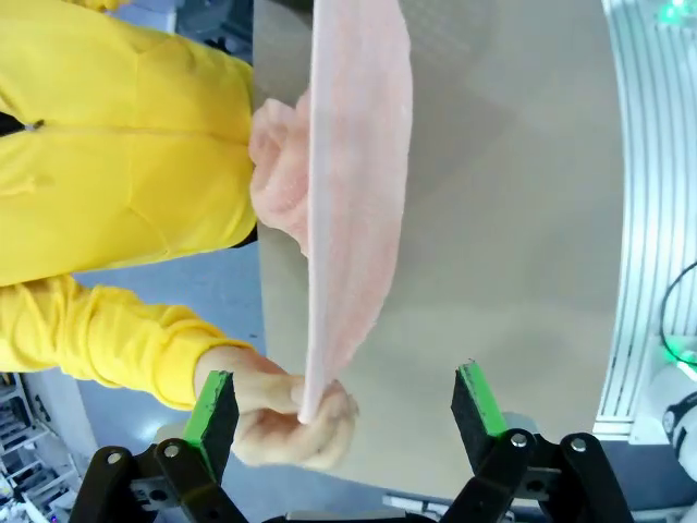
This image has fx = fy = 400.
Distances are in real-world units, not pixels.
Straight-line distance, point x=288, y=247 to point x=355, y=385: 26.6 cm.
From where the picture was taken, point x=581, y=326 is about 51.2 cm away.
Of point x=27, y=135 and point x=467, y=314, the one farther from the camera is point x=467, y=314.
